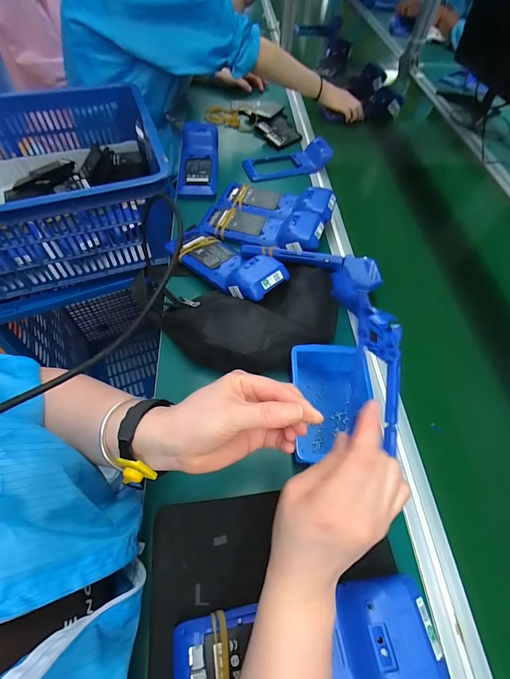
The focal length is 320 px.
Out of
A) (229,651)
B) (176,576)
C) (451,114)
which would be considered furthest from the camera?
(451,114)

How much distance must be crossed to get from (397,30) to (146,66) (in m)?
1.266

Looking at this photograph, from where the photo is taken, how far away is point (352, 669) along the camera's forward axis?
0.280m

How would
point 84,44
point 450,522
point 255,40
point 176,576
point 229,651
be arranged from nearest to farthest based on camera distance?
point 229,651 < point 176,576 < point 84,44 < point 255,40 < point 450,522

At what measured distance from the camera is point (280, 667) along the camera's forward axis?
0.211m

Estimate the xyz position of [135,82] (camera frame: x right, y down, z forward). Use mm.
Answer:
(-271, -585, 725)

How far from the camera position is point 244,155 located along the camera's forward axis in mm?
760

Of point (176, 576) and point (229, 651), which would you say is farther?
point (176, 576)

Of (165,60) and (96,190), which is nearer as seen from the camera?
(96,190)

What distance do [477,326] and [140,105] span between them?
1.277m

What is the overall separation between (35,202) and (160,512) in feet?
1.534

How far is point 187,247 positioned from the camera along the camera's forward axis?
552mm

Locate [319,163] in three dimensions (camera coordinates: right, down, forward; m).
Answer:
(0.148, -0.404, 0.740)

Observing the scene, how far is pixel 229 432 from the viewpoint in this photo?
0.246 metres

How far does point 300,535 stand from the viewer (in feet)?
0.708

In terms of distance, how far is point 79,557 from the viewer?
21.8 centimetres

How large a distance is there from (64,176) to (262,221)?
1.588 ft

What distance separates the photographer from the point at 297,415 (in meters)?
0.241

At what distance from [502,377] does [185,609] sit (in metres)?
1.278

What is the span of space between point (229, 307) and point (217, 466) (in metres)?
0.232

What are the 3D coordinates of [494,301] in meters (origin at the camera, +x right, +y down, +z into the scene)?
(0.832, -0.134, 1.135)

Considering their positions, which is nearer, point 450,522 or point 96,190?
point 96,190

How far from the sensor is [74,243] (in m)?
0.558
